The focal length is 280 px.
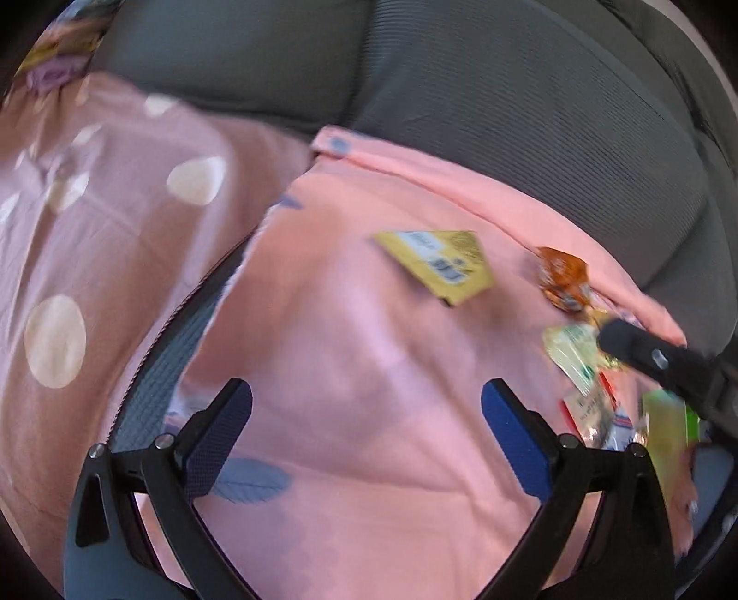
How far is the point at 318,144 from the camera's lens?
31.8cm

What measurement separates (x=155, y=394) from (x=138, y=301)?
0.075m

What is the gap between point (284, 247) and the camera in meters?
0.199

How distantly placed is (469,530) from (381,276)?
0.205 metres

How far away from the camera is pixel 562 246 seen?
318 mm

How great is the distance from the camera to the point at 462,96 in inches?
10.38

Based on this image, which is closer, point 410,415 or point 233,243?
point 410,415

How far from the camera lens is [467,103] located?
268 millimetres

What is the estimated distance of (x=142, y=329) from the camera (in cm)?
15.7

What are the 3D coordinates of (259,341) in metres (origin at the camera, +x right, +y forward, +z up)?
(-0.069, 0.169, -0.024)

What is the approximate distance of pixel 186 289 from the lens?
0.180 m

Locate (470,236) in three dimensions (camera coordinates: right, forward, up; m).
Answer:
(0.087, 0.227, 0.057)

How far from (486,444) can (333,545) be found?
4.93 inches

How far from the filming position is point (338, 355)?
0.184 metres

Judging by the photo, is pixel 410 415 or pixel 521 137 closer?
pixel 410 415

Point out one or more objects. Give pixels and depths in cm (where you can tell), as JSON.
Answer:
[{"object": "dusty-pink polka-dot sheet", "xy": [92, 207]}, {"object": "yellow sachet", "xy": [438, 265], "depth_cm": 21.1}, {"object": "orange-brown wrapped sweet", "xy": [562, 274], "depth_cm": 25.4}, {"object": "pink cloth", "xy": [369, 393], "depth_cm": 17.5}]

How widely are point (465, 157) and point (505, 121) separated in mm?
75

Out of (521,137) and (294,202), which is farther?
(521,137)
